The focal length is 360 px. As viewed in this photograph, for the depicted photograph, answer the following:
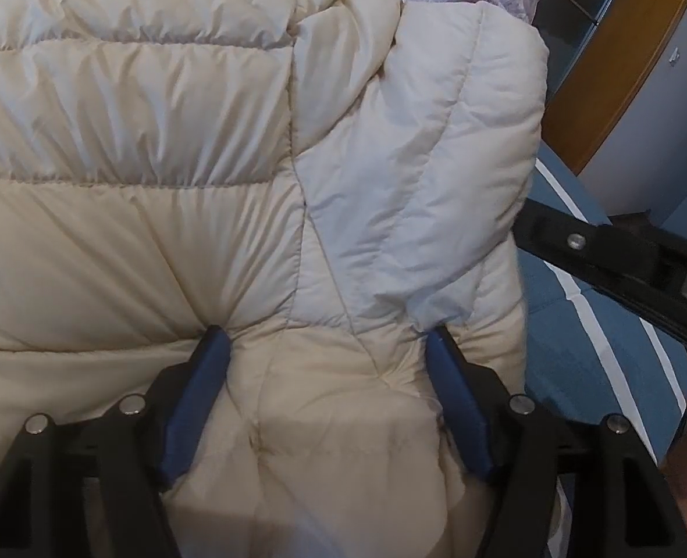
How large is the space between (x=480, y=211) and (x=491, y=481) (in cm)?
7.7

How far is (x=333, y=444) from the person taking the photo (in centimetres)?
9.2

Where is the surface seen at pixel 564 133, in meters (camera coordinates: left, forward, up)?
(-0.984, 1.275, 0.612)

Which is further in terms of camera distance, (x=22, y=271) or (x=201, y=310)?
(x=201, y=310)

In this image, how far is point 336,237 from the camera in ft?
0.396

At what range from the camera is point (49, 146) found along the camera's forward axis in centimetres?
7.5

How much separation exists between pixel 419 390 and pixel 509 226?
6.2 centimetres

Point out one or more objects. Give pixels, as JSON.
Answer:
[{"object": "wooden headboard", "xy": [623, 14]}]

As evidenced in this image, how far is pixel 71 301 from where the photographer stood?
0.081 metres

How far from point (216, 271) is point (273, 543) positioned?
8.5 cm

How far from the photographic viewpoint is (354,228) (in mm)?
118

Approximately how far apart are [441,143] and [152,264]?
97mm

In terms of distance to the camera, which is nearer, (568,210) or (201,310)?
(201,310)

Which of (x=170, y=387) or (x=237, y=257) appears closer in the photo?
(x=170, y=387)

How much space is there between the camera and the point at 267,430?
94 millimetres

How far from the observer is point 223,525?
6.7 centimetres

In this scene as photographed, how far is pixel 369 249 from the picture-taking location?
0.387 feet

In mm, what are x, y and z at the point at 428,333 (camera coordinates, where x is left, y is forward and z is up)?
(-29, 120, -19)
